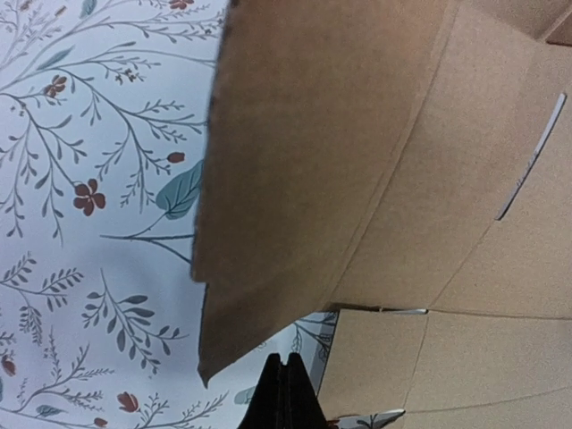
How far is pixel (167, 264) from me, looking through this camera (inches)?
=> roughly 5.2in
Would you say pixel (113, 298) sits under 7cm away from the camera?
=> no
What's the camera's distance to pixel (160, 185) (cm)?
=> roughly 13.5cm
